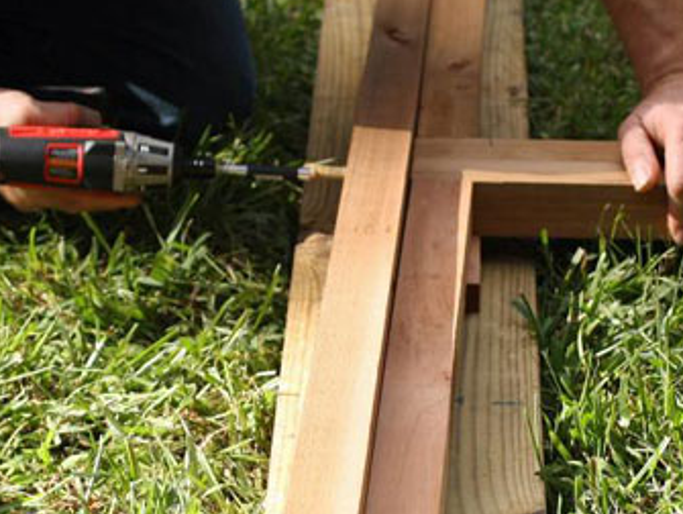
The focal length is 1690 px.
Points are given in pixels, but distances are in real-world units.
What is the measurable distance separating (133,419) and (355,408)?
44 cm

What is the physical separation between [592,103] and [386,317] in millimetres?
1021

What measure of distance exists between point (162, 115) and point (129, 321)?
21.8 inches

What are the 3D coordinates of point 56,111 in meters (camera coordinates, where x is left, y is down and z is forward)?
(0.42, -0.22, 2.51)

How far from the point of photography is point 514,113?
9.95 ft

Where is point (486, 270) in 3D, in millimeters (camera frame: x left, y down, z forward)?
(-220, 20, 2571)

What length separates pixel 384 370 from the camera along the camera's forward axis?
2163mm

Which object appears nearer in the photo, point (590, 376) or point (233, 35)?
point (590, 376)

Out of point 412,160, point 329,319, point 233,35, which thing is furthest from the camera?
point 233,35

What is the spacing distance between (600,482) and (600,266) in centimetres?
44

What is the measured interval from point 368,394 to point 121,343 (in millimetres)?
557

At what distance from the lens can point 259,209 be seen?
9.19ft

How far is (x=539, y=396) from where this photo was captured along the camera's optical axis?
2.28m

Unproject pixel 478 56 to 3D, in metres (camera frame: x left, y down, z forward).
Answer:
(-0.24, -0.35, 3.00)

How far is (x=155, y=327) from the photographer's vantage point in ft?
8.35

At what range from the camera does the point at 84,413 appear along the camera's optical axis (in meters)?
2.33

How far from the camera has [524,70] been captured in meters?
3.22

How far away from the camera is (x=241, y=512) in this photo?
2127mm

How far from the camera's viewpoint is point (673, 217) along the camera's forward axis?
249cm

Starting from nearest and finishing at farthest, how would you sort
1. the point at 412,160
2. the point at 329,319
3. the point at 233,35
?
the point at 329,319
the point at 412,160
the point at 233,35

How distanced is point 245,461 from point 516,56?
1.29 metres

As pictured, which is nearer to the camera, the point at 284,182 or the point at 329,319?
the point at 329,319

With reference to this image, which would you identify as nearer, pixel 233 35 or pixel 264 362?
pixel 264 362
